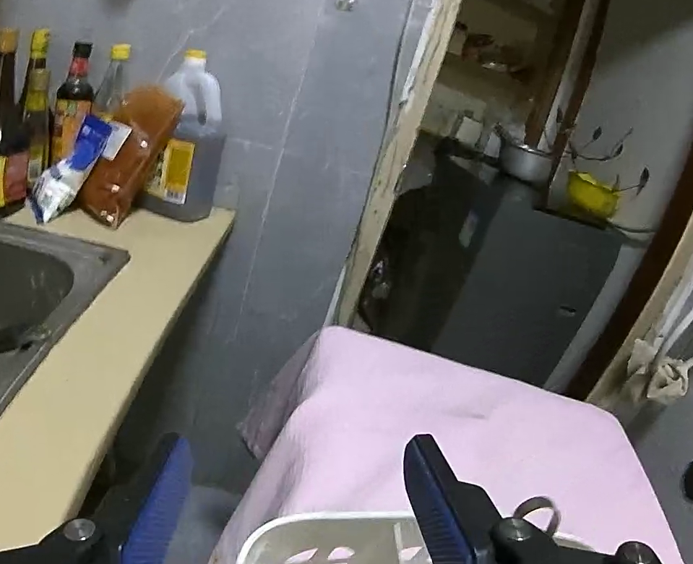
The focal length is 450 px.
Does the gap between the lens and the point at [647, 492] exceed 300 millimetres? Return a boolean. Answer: true
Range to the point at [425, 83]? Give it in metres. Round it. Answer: approximately 0.65 metres
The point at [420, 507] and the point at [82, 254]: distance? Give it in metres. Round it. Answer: approximately 0.50 metres
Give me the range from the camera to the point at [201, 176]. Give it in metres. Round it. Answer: approximately 0.61 metres
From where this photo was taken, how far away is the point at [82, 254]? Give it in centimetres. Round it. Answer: approximately 46 centimetres
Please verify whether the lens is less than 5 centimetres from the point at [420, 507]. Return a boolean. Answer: false
